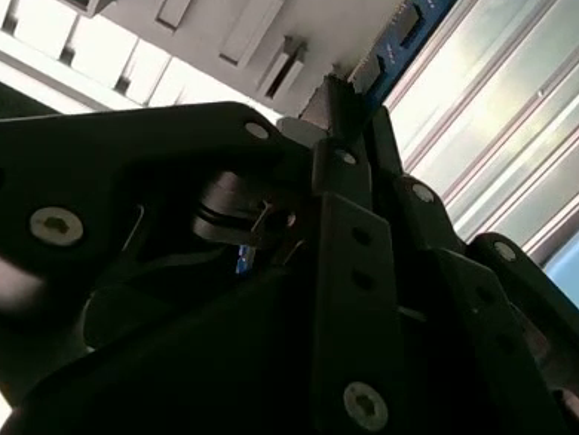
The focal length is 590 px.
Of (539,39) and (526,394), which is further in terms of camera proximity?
(539,39)

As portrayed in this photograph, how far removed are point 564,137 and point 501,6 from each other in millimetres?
105

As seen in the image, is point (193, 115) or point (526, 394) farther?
point (193, 115)

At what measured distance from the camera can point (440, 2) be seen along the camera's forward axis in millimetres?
140

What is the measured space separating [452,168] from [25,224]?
368 millimetres

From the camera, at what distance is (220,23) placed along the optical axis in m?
0.35

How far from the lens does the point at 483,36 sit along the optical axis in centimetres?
35.0

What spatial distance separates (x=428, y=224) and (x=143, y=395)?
73 mm

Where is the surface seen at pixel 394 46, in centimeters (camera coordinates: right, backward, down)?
(2.8, -15.2, -4.5)

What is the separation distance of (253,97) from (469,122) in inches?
5.72

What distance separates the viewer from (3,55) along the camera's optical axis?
38.6 centimetres

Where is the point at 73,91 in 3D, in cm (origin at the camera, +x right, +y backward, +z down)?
(-14.7, -39.9, -8.6)

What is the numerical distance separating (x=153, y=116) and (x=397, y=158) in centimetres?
6.4

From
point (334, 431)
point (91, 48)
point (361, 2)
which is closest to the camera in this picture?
point (334, 431)

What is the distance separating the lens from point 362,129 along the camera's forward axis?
0.468 ft

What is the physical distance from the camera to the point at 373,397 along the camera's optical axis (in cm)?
7.1

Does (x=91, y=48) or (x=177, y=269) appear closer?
(x=177, y=269)

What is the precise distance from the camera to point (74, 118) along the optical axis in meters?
0.09

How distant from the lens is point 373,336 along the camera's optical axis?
7.9 centimetres

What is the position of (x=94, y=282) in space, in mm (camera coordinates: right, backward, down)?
(-24, -76, 8)

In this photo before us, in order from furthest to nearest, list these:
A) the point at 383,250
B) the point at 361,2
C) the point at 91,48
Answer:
1. the point at 91,48
2. the point at 361,2
3. the point at 383,250

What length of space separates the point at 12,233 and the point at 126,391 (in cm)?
2.4

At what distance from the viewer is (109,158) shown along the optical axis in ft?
0.29
